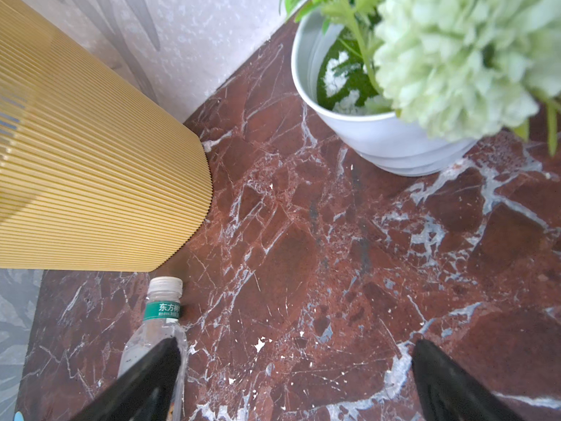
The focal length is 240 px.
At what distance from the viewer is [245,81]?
1.305ft

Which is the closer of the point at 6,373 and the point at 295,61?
the point at 295,61

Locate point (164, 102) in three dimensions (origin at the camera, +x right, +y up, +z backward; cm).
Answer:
(-21.9, 19.0, -47.3)

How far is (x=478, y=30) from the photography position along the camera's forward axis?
6.2 cm

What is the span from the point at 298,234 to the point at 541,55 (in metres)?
0.22

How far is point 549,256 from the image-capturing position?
0.481ft

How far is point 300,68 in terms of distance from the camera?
0.545 feet

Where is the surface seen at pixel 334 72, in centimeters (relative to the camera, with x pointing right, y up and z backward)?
(4.0, 9.5, -17.8)

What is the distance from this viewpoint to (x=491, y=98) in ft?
0.22

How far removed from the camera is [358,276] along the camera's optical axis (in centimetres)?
21.2

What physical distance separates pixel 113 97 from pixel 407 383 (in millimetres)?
381

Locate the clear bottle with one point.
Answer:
(159, 322)

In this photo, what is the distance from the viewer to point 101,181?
0.814ft

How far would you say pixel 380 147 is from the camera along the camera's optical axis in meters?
0.14

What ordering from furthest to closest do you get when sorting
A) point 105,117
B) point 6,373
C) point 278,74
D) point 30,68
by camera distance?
1. point 6,373
2. point 278,74
3. point 105,117
4. point 30,68

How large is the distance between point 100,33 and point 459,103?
49.6 centimetres

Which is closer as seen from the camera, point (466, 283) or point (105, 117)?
point (466, 283)

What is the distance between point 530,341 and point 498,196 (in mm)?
89
